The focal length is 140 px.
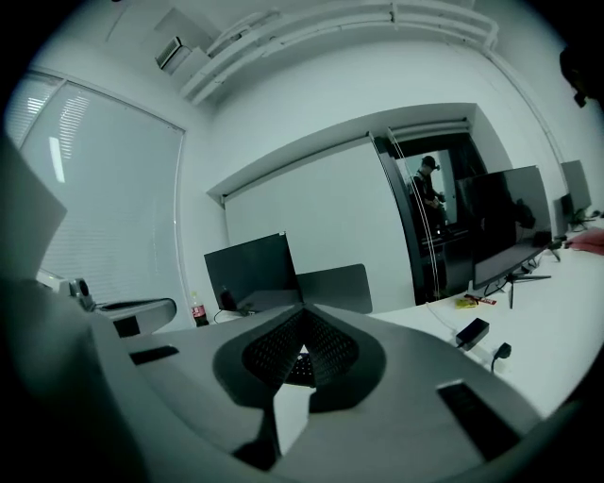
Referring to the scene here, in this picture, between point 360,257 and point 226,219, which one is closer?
point 360,257

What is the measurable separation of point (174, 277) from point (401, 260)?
145.1 centimetres

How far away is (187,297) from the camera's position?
804 mm

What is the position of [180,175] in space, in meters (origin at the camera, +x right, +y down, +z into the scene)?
(-1.012, -0.508, 0.914)

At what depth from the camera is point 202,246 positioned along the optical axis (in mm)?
1002

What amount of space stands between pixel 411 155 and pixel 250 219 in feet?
4.16

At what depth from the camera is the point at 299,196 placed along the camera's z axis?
3.063 feet

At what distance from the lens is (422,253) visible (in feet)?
2.44

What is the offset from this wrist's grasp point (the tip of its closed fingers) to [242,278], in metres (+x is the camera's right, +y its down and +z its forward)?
(-0.310, 0.163, 0.587)

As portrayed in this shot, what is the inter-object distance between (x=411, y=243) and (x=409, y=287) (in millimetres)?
250

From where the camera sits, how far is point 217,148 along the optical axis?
1104 millimetres

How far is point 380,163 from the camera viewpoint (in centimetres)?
74.1

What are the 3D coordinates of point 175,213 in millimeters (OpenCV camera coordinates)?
(-972, -180, 864)

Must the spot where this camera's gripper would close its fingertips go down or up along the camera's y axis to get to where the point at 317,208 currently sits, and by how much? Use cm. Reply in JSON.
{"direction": "up", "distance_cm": 23.8}

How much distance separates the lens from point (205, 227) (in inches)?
41.72

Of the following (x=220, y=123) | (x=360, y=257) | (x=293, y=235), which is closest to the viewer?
(x=360, y=257)

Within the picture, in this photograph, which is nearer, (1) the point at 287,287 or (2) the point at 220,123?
(1) the point at 287,287

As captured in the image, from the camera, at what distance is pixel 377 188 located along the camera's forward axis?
2.463ft

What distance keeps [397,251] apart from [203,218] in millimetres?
1432

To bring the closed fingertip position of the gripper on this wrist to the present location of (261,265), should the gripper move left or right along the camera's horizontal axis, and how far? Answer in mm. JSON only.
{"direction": "left", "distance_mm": 181}

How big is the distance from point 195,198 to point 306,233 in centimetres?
98.2

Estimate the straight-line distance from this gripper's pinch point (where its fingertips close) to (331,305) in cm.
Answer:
61.2

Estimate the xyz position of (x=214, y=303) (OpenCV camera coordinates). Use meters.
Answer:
(-0.694, 0.519, 0.959)

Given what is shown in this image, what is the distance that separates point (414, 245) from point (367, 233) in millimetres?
304

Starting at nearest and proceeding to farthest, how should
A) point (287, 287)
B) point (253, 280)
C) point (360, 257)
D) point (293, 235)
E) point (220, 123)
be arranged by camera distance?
point (287, 287)
point (253, 280)
point (360, 257)
point (293, 235)
point (220, 123)

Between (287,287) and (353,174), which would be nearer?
(287,287)

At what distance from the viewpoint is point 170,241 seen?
80.7 centimetres
